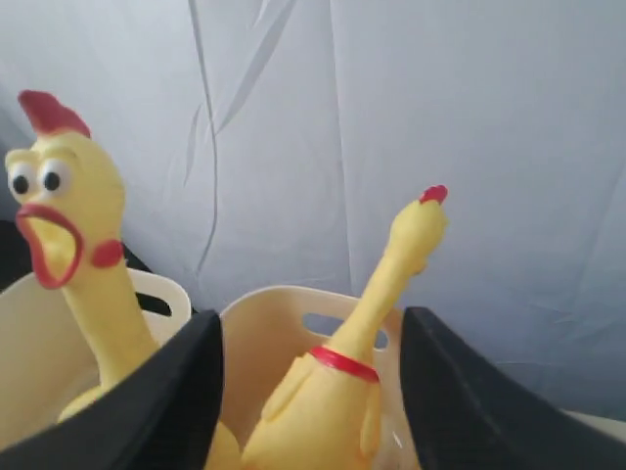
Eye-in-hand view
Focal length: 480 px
Getting the fingertips onto the whole rubber chicken at (66, 183) requires moving 8.6 cm to the left, 2.2 cm up and 6.4 cm forward.
